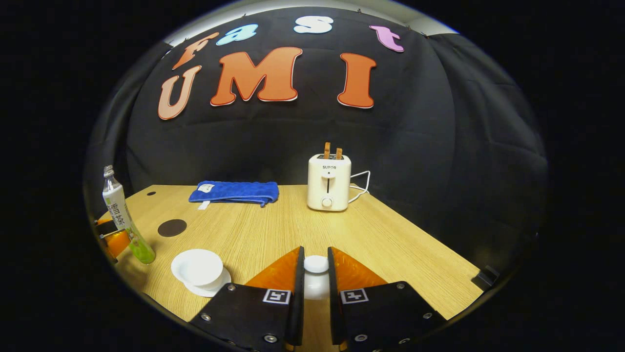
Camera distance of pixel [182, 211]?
34.6 centimeters
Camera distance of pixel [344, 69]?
49.3 centimeters
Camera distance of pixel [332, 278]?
9.0 centimeters
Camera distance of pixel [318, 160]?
42.8 centimeters
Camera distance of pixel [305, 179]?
67.2 centimeters
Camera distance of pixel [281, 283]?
8.3 centimeters
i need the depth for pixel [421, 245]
24.5 centimeters
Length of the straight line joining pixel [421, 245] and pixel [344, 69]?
73.1 centimeters
